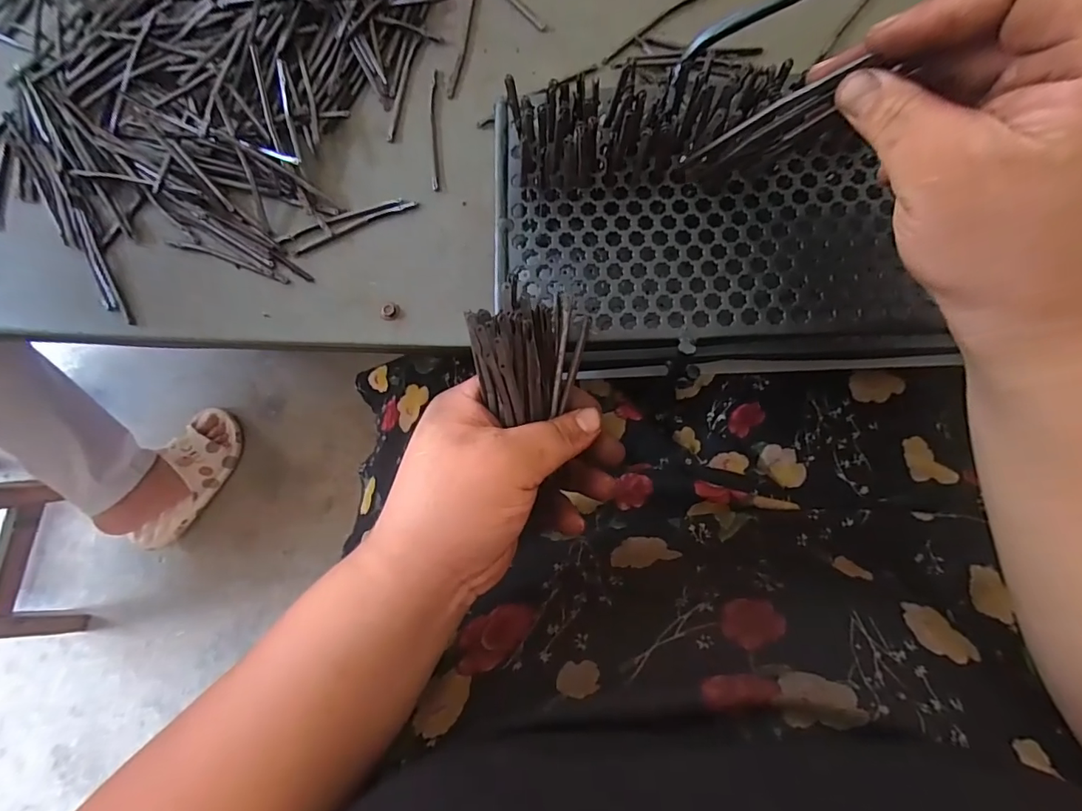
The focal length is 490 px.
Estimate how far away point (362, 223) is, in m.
0.359
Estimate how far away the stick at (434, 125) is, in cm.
36.8
